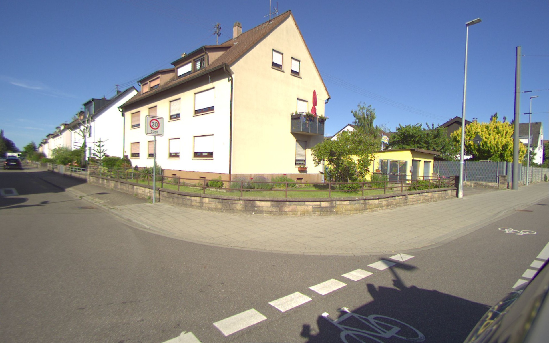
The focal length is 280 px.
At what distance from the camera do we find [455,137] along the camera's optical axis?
1368 inches

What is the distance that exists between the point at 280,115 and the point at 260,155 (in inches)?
117

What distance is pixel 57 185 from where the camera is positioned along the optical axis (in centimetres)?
1688

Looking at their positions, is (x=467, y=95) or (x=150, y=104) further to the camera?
(x=150, y=104)

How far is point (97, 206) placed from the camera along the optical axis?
1008 centimetres

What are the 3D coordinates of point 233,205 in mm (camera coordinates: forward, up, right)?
(8442, -1080, -1108)

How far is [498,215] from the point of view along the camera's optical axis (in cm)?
961

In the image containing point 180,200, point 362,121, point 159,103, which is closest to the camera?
point 180,200

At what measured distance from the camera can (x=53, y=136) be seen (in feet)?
233

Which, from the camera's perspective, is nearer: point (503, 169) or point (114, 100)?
point (503, 169)

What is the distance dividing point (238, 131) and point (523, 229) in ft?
40.8

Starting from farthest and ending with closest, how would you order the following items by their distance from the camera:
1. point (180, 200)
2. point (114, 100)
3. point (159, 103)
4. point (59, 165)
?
point (114, 100)
point (59, 165)
point (159, 103)
point (180, 200)

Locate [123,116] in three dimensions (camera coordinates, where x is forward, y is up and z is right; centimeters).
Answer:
(2863, 499, -1483)

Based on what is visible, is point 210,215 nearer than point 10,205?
Yes

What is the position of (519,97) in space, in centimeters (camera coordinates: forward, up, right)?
(2232, 536, 1959)

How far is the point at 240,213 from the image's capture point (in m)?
8.33

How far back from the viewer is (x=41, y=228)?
6.54 m

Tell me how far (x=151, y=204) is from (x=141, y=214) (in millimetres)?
1531

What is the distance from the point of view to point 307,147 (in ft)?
66.3

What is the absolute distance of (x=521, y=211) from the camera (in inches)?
426

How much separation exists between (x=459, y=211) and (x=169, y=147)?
18626mm

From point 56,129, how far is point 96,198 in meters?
76.1

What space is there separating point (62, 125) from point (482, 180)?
249 ft
